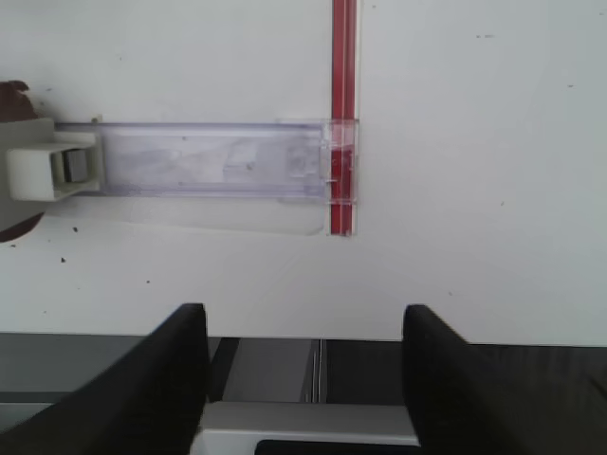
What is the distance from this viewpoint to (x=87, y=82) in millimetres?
207

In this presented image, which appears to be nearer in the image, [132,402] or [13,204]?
[132,402]

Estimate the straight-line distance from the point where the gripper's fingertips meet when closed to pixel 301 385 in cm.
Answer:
13.5

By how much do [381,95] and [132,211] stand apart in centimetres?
12.8

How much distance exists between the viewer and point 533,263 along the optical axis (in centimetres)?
22.0

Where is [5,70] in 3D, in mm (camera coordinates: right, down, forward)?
(-133, -63, 207)

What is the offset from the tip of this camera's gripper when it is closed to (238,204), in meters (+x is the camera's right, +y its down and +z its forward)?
(-0.032, -0.037, 0.098)

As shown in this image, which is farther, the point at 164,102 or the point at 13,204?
the point at 164,102

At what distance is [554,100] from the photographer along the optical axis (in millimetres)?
202

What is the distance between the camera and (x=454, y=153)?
208 millimetres

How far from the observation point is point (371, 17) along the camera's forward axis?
0.196 metres

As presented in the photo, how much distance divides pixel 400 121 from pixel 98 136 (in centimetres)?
13.5

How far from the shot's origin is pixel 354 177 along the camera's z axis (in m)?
0.212

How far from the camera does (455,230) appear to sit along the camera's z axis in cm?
21.7

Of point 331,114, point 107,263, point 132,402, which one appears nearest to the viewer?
point 132,402

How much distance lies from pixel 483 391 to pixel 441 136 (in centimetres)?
14.8

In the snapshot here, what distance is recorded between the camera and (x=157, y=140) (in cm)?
21.1

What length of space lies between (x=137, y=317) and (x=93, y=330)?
25 mm

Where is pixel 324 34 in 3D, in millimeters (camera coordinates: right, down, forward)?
(8, -76, 198)

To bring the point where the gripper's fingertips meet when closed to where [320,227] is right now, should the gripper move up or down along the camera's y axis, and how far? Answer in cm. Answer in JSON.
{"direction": "up", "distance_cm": 2.6}

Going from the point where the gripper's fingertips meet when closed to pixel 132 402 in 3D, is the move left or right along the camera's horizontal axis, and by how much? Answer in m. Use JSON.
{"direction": "left", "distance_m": 0.027}

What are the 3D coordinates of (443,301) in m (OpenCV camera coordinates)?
(0.067, 0.043, 0.227)

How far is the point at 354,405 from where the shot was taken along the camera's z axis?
9.35 inches

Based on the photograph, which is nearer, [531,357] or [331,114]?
[331,114]

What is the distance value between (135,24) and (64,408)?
0.173 metres

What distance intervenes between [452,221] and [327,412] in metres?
0.113

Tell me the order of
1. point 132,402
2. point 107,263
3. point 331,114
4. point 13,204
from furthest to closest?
point 107,263 → point 331,114 → point 13,204 → point 132,402
